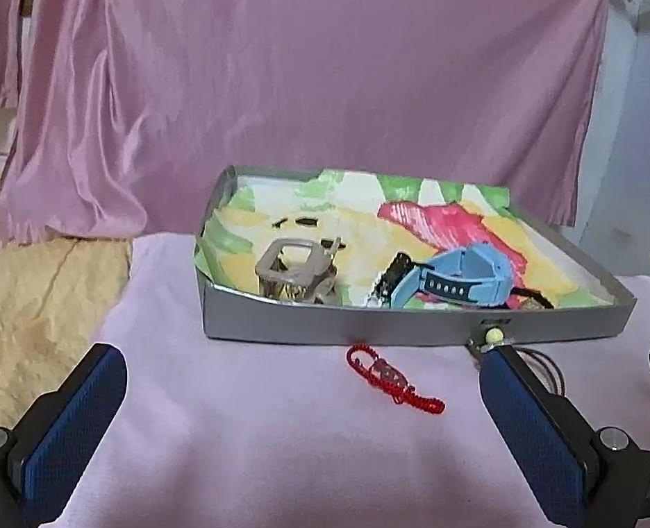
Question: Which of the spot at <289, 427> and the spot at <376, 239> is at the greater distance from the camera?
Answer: The spot at <376, 239>

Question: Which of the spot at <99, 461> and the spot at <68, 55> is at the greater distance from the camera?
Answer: The spot at <68, 55>

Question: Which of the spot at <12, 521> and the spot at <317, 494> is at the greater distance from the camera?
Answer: The spot at <317, 494>

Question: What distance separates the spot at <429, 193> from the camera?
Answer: Roughly 18.7 inches

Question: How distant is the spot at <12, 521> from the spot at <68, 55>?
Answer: Roughly 39.2 inches

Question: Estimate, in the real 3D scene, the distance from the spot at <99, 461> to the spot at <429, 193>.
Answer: Roughly 16.6 inches

